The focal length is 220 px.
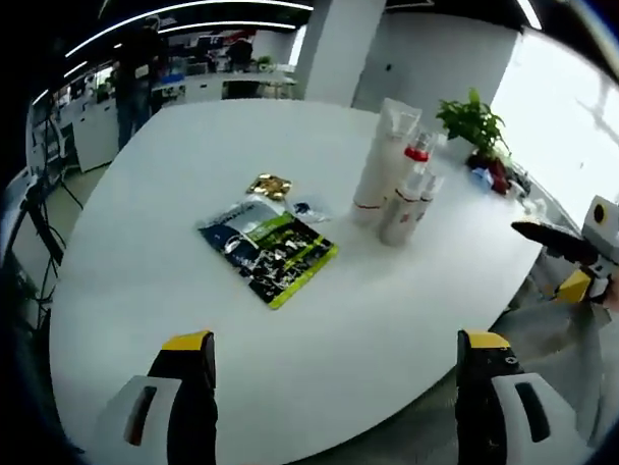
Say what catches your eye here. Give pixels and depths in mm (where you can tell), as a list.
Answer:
- round table [166,195]: 296 mm
- tall tube [382,159]: 247 mm
- sachet [270,254]: 249 mm
- potted plant [474,123]: 677 mm
- tight cluster mid-tabletop [134,266]
- bottles [398,185]

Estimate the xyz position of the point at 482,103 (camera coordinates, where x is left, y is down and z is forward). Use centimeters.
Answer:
(-81.1, -64.9, 64.9)

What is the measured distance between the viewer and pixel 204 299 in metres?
0.196

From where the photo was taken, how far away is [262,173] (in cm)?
37.8

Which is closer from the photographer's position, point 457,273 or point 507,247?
point 457,273

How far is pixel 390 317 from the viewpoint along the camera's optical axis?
216 millimetres

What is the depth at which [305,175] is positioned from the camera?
0.398 meters

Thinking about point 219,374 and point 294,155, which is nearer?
point 219,374

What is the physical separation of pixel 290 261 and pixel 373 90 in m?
3.369

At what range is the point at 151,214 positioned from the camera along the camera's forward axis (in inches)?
10.30

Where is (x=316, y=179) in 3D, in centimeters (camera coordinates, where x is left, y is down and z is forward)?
(-1.2, -9.7, 39.3)

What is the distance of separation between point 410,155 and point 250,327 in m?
0.282

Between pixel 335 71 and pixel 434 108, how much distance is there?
1289 mm

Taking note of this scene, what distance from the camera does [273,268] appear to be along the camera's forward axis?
237 millimetres

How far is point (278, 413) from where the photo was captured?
132 millimetres

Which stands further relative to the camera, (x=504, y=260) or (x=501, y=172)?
(x=501, y=172)

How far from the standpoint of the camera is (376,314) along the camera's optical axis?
0.712ft

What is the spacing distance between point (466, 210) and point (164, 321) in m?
0.650
